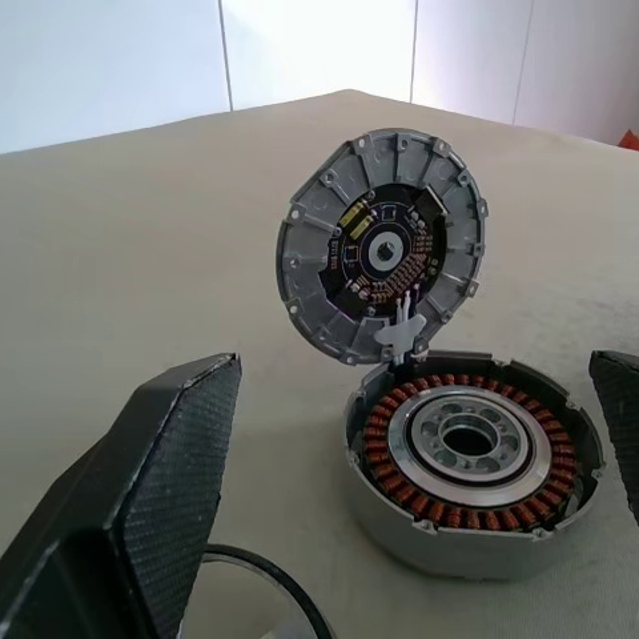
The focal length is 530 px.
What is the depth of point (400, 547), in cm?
16.5
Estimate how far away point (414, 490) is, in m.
0.167
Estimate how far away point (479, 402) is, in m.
0.197
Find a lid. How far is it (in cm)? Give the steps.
Pixel: (382, 232)
Endpoints: (305, 336), (458, 157)
Size in the image = sqrt((458 - 305)^2 + (336 - 157)^2) = 235 px
Physical size ≈ 8.0 cm
Depth = focal length * physical size / size in the image = 530 * 8.0 / 235 = 18.0 cm
